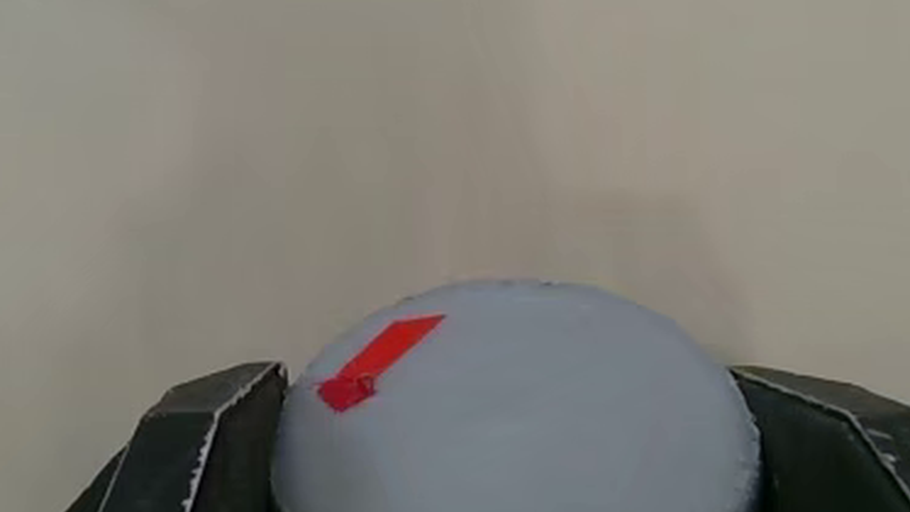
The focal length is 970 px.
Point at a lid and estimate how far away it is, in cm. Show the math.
Location: (513, 479)
Opposite edges: (274, 486), (757, 486)
Span in the image = 757 − 274 = 483 px
Physical span ≈ 4.3 cm
Depth = focal length × physical span / span in the image = 970 × 4.3 / 483 = 8.6 cm
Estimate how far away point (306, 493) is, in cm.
8.5
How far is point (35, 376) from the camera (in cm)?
12.3
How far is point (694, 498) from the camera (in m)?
0.08
